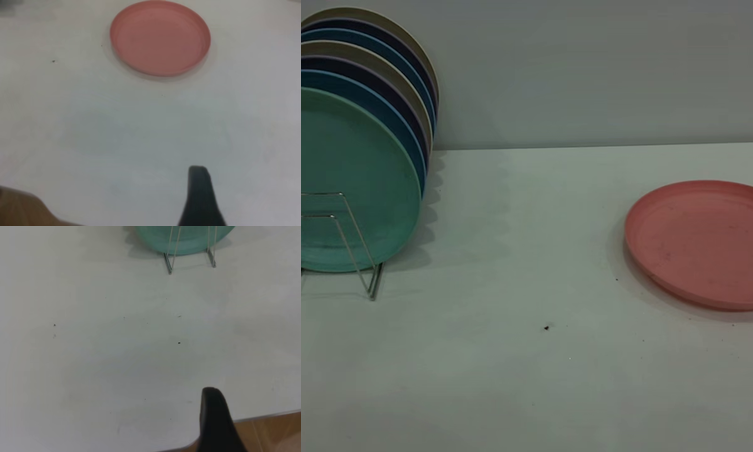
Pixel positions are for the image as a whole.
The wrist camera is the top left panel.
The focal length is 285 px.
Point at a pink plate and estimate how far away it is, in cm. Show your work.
Position in the image: (160, 38)
Edge pixels: (110, 38), (210, 38)
Apparent span = 210 − 110 = 100 px
Real span ≈ 19.8 cm
Distance from the camera = focal length × real span / apparent span = 285 × 19.8 / 100 = 56.4 cm
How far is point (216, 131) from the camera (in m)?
0.48
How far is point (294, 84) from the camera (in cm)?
54.7
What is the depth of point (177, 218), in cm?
40.9
